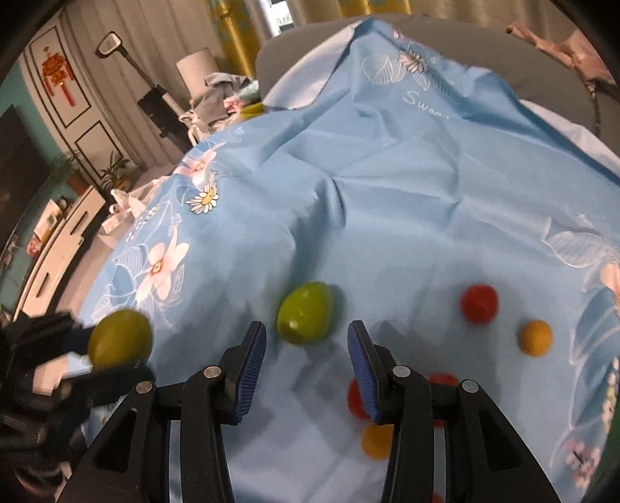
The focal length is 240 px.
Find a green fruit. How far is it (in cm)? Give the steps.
Location: (304, 315)
Edge pixels: (299, 344), (309, 283)
Size in pixels = √((309 − 299)² + (344 − 283)²) = 62 px
Physical size ≈ 3.9 cm
Distance = focal length × physical size / size in pixels = 240 × 3.9 / 62 = 15.1 cm
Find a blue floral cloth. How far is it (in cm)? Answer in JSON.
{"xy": [410, 182], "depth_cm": 17.5}
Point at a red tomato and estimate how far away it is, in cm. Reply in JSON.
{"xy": [479, 301], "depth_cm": 12.0}
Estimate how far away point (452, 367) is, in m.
0.12
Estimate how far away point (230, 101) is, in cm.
49.6
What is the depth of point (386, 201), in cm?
18.4
